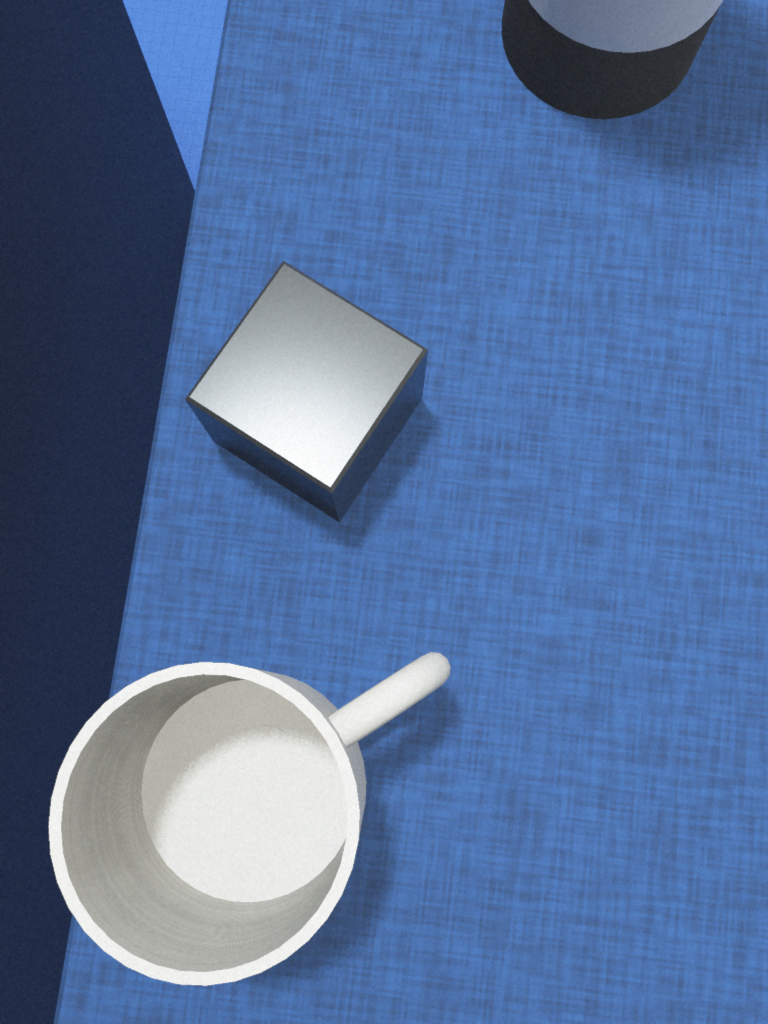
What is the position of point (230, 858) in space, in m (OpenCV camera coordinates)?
(-0.050, 0.114, 0.325)

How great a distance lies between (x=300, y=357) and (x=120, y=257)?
820 millimetres

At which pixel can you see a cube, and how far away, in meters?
(310, 390), 0.302 meters

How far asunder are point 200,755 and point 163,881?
0.041 metres

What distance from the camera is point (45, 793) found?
1.018 meters

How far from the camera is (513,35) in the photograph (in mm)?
367

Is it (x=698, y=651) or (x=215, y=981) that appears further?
(x=698, y=651)

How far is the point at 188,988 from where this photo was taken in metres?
0.322

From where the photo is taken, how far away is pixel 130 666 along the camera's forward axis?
0.341 metres

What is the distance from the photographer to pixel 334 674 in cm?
34.0

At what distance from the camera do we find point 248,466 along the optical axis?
353 mm

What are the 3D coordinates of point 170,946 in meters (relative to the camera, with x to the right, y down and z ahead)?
(-0.056, 0.113, 0.259)

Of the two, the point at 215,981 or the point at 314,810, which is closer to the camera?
the point at 215,981

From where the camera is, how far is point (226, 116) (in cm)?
37.8

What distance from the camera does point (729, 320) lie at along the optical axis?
363mm

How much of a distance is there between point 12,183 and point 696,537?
0.636 meters

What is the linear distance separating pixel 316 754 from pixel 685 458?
0.166m
